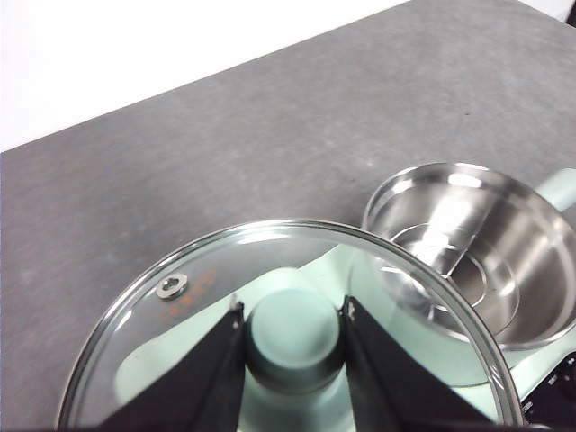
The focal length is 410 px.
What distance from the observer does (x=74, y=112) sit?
0.54m

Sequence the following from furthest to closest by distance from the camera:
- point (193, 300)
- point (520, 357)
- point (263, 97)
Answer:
point (263, 97), point (520, 357), point (193, 300)

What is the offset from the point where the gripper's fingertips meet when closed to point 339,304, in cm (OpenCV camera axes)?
(2.0, 1.2, 6.8)

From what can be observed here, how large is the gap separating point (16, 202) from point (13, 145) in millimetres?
101

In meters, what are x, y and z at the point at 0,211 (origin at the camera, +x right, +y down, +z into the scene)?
(-0.332, -0.005, 0.462)

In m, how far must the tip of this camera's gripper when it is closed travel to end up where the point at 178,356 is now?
0.08

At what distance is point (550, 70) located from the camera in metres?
0.66

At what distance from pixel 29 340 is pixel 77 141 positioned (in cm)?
26.8

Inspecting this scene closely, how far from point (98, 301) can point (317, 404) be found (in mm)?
349

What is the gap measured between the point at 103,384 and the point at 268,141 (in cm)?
42.4

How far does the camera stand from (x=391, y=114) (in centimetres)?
58.8

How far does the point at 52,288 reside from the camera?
16.10 inches

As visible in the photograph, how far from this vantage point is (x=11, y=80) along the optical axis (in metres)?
0.47

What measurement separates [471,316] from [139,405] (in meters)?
0.14

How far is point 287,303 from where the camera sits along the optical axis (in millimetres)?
119

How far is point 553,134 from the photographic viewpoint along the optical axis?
1.878 feet

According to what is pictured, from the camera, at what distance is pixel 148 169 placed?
0.51 m

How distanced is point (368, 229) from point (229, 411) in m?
0.22

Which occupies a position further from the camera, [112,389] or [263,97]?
[263,97]

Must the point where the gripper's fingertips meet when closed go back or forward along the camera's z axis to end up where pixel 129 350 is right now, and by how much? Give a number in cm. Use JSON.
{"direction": "forward", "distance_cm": 4.3}

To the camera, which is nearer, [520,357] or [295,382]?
[295,382]

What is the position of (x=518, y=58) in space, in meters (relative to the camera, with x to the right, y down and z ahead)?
(0.371, -0.263, 0.681)

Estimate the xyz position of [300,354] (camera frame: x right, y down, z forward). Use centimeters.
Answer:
(0.1, 3.6, 10.7)

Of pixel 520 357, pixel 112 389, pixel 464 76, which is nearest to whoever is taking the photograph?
pixel 112 389

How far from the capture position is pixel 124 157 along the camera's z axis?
522 mm

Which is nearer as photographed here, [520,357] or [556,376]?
[520,357]

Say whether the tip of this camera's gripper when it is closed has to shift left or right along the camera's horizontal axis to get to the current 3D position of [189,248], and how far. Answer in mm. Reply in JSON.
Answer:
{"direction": "left", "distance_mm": 49}
